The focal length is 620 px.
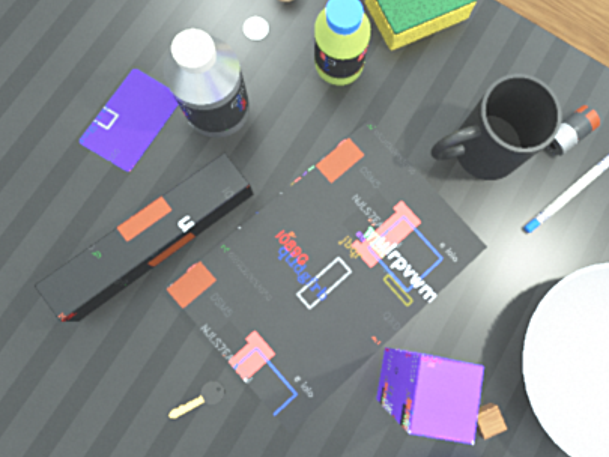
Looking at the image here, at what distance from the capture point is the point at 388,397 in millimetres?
473

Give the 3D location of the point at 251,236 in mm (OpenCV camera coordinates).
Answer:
(-45, 7, 560)

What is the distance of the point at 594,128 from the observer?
56.5 cm

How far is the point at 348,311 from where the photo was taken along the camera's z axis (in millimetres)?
548

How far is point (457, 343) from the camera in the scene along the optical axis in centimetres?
55.3

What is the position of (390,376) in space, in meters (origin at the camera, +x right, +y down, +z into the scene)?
(0.068, 0.116, 0.486)

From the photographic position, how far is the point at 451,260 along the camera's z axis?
554 mm

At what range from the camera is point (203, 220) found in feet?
1.767

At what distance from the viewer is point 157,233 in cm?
52.9

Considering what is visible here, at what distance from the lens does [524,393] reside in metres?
0.545

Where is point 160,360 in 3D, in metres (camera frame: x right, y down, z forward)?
(-0.122, 0.112, 0.554)

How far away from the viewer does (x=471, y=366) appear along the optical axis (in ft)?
1.213
